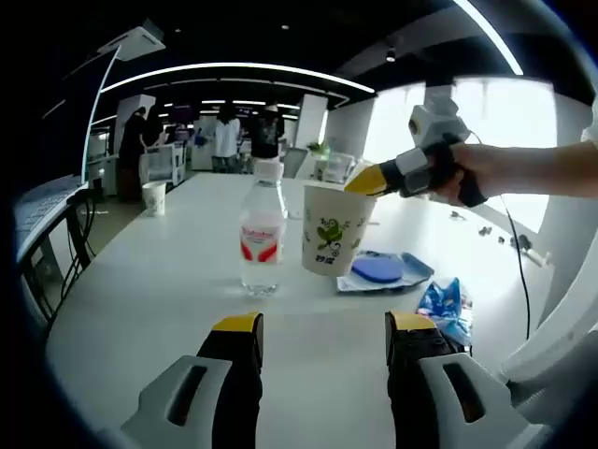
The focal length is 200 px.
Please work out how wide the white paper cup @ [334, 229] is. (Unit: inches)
2.3in

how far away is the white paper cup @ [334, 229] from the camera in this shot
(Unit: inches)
7.0in

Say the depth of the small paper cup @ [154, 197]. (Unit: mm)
377mm

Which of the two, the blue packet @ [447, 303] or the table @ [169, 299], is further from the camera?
The blue packet

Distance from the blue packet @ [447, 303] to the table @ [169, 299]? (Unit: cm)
43.3cm

